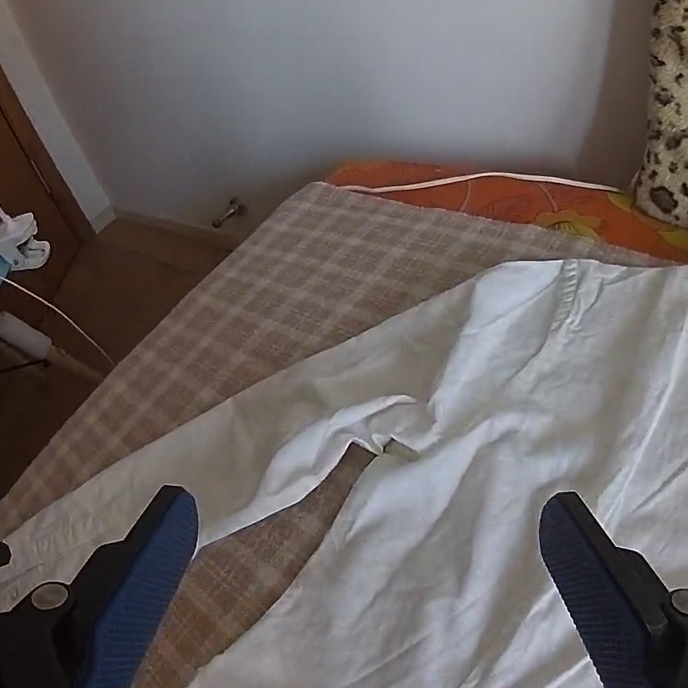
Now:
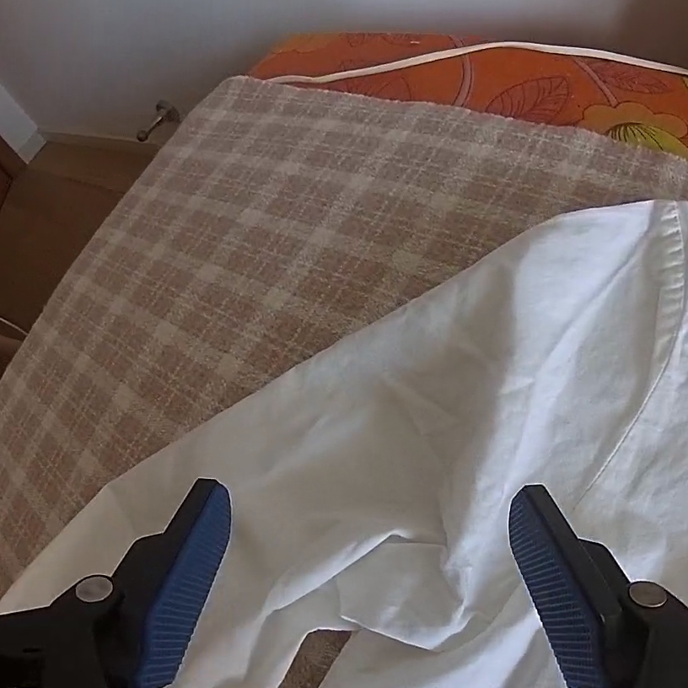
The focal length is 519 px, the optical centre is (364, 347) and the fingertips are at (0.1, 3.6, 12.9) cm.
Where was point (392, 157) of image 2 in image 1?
[417, 238]
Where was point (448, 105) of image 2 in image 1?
[454, 211]
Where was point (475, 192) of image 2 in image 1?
[463, 258]
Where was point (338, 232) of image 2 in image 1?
[382, 276]
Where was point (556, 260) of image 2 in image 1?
[500, 282]
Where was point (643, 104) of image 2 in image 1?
[575, 209]
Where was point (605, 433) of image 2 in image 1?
[520, 364]
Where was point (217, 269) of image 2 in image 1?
[305, 293]
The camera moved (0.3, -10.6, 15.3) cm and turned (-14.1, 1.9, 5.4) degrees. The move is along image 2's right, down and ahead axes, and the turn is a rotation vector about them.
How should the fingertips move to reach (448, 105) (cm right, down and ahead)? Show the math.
Same point in image 1: (454, 211)
Lens distortion: too large to triangulate
Estimated depth ~ 26.9 cm
Right of the camera ~ 4.8 cm
Down from the camera ~ -13.7 cm
Offset = (right, down, depth) - fingertips = (4.8, -13.7, 26.9) - (0.1, 3.6, 12.9) = (4.7, -17.3, 14.0) cm
If I closed now, would that point be between the fingertips? no
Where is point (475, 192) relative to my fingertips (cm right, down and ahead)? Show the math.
Same point in image 1: (463, 258)
Lens distortion: small
Corrected for the turn = (463, 258) rotated by (14.1, -1.9, -5.4) degrees = (437, 110)
Shift in y = 110 - 192 = -82 px
Pixels from centre = 110 - 347 = -237 px
Depth = (focal length * move down - pixels from centre * move ahead) / shift = (519 * (-10.6) - (-237) * 15.3) / (-82) = (-5501.4 - (-3626.1)) / (-82) = -1875.3 / (-82) = 22.9 cm
Right of the camera ~ 5.1 cm
Down from the camera ~ -7.1 cm
Offset = (right, down, depth) - fingertips = (5.1, -7.1, 22.9) - (0.1, 3.6, 12.9) = (5.0, -10.7, 10.0) cm
If I closed now, would that point be between the fingertips? no
